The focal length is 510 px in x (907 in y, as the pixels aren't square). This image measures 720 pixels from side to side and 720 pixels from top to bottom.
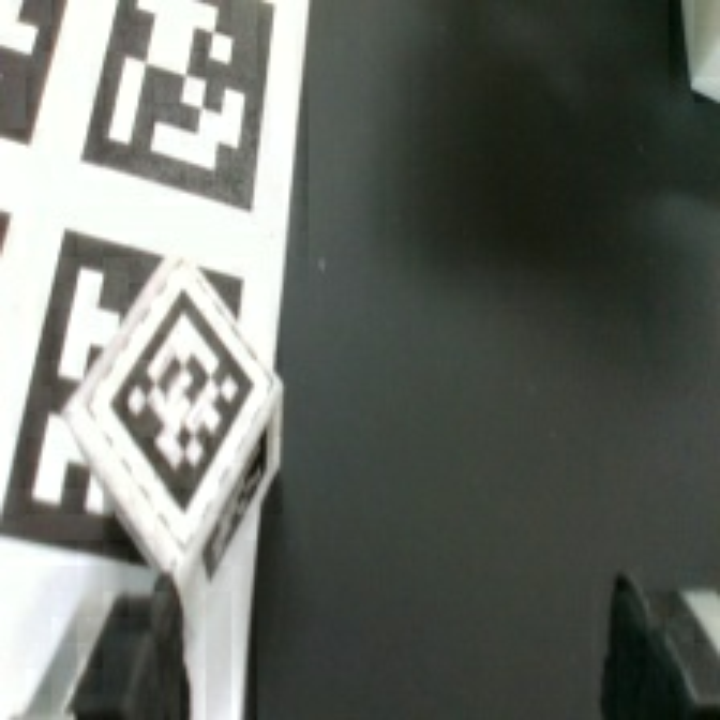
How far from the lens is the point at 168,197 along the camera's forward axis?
0.147 metres

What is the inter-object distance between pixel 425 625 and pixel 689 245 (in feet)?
0.414

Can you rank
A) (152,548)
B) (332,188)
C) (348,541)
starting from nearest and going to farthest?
(152,548)
(348,541)
(332,188)

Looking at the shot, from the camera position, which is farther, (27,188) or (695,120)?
(695,120)

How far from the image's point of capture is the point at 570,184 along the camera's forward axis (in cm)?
17.7

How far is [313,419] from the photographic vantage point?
13.9cm

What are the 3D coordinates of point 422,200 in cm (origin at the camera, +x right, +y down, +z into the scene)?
(1.9, -2.8, 16.4)

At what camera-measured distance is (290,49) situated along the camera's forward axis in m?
0.169

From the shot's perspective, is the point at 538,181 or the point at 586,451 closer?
the point at 586,451

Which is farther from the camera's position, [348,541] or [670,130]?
[670,130]

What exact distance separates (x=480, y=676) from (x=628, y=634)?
5.8 cm

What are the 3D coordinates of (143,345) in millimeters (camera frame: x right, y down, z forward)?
(-45, -1, 104)

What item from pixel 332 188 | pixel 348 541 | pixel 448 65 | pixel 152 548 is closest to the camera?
pixel 152 548

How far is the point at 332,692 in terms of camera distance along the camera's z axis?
12.2 centimetres

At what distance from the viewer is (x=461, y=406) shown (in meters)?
0.148

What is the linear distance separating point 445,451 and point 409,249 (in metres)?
0.038

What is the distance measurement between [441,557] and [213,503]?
0.209 feet

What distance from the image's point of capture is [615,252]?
0.173 meters

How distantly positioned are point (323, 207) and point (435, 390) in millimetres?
47

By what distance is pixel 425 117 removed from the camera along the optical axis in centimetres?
17.3

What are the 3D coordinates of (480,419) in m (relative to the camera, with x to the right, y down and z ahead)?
(0.034, 0.011, 0.148)

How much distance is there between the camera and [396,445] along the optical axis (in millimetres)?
141

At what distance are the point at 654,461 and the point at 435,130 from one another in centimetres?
9.0
